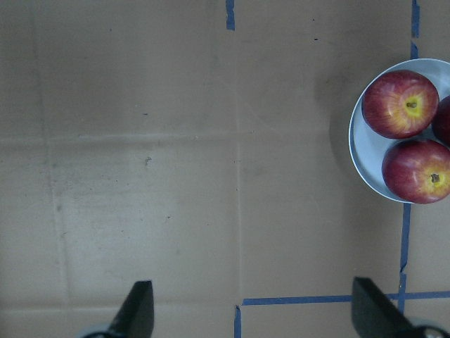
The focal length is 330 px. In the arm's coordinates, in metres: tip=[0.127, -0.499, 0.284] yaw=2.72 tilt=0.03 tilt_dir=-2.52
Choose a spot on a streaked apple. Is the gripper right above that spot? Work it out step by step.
Streaked apple: pixel (401, 101)
Going straight down, the gripper lands at: (234, 196)
Gap right in the image ≈ 0.180 m
Gap up in the image ≈ 0.111 m
Image right, in the arm's axes = (cos(yaw), sin(yaw)) = (cos(2.72), sin(2.72)) = (-0.912, 0.409)
Image up, in the arm's axes = (-sin(yaw), cos(yaw)) = (-0.409, -0.912)
Move = gap right × image right + gap up × image up = 0.180 × (-0.912, 0.409) + 0.111 × (-0.409, -0.912) = (-0.210, -0.028) m
Goal = tip + move = (0.127, -0.499) + (-0.210, -0.028) = (-0.083, -0.527) m
Length of the move = √((-0.210)² + (-0.028)²) = 0.212 m
Lined up (within 0.02 m)? 0.212 ≥ 0.02, so no
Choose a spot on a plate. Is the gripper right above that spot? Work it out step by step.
Plate: pixel (368, 146)
Going straight down, the gripper lands at: (234, 196)
Gap right in the image ≈ 0.172 m
Gap up in the image ≈ 0.063 m
Image right, in the arm's axes = (cos(yaw), sin(yaw)) = (cos(2.72), sin(2.72)) = (-0.912, 0.409)
Image up, in the arm's axes = (-sin(yaw), cos(yaw)) = (-0.409, -0.912)
Move = gap right × image right + gap up × image up = 0.172 × (-0.912, 0.409) + 0.063 × (-0.409, -0.912) = (-0.183, 0.013) m
Goal = tip + move = (0.127, -0.499) + (-0.183, 0.013) = (-0.056, -0.486) m
Length of the move = √((-0.183)² + 0.013²) = 0.183 m
Lined up (within 0.02 m)? 0.183 ≥ 0.02, so no
